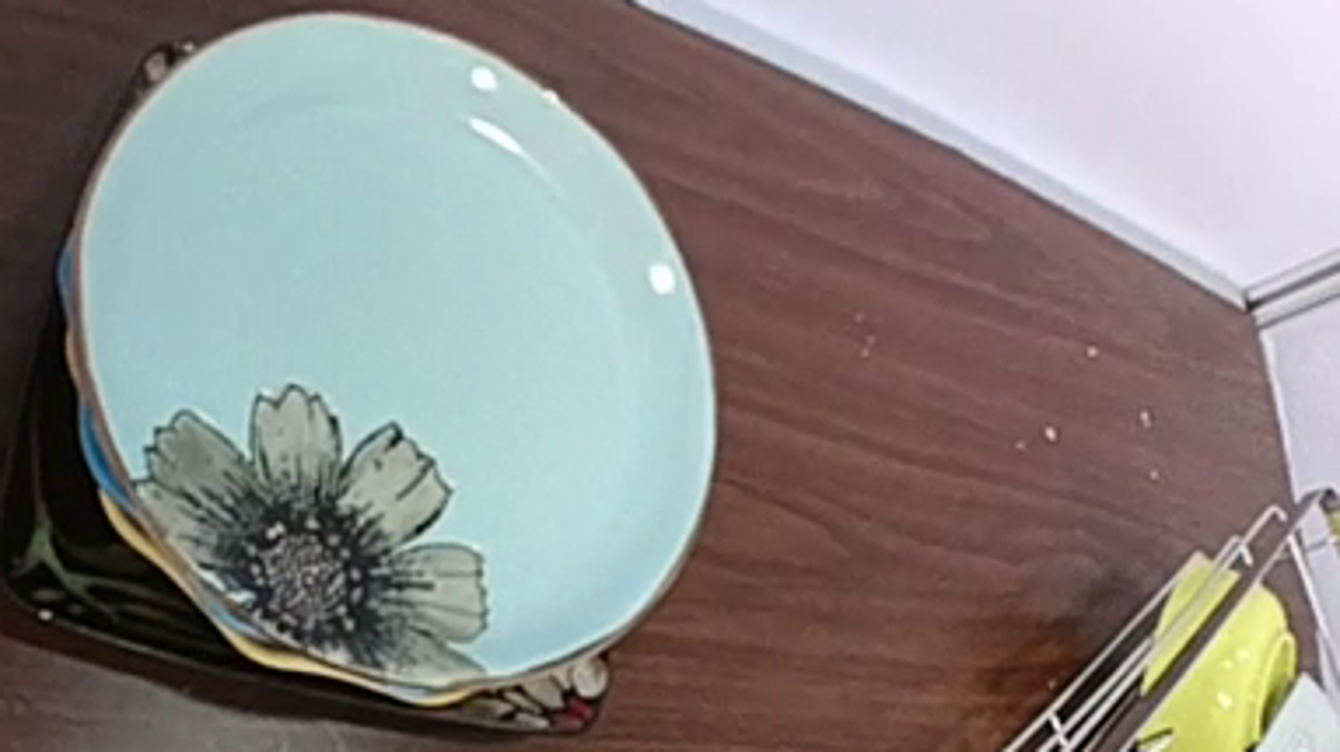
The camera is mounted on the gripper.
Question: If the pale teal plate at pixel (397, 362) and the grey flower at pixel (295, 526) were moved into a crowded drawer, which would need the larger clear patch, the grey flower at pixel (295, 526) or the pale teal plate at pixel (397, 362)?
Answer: The pale teal plate.

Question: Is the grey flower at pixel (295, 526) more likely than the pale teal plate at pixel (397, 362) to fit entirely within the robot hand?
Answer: Yes.

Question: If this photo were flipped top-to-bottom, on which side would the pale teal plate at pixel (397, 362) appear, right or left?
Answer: Left.

